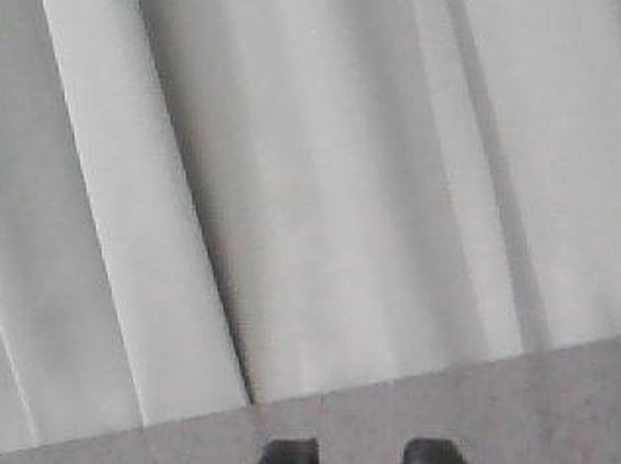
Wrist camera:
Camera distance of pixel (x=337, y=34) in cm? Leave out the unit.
75.7
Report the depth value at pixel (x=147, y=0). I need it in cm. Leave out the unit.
76.1
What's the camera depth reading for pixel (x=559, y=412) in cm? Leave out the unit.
67.7
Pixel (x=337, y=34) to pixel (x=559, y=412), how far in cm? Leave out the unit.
33.0
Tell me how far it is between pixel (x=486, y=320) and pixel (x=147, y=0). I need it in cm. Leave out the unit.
37.0
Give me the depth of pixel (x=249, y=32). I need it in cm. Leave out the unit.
77.8
